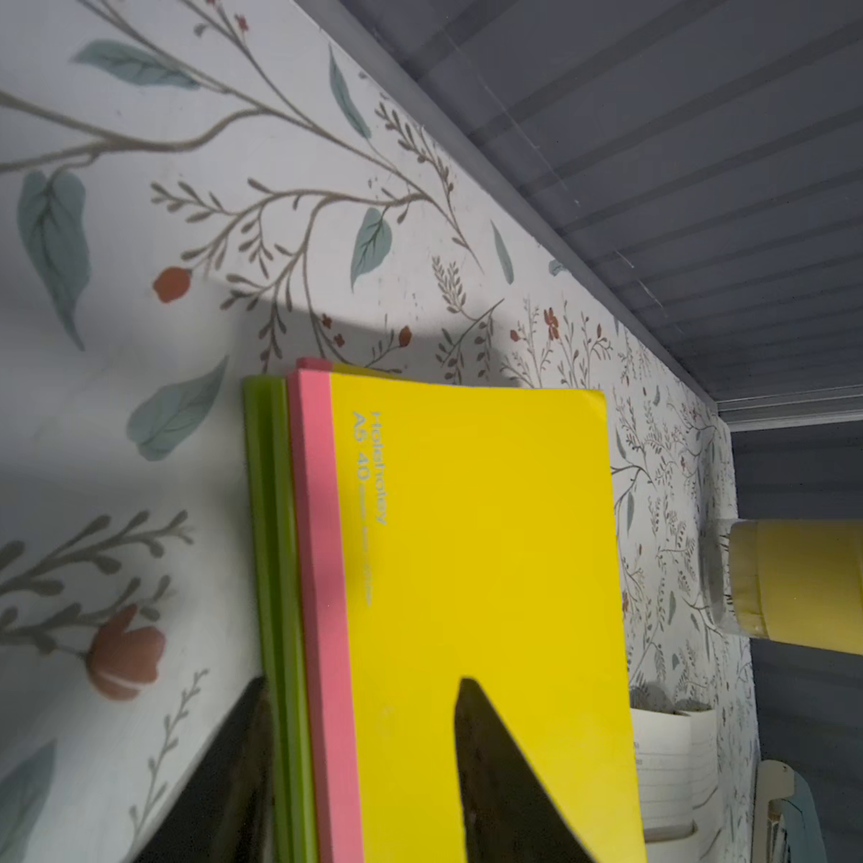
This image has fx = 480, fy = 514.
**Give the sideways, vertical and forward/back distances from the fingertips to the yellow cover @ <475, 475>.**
That's 1.4 in right, 0.3 in up and 2.7 in forward.

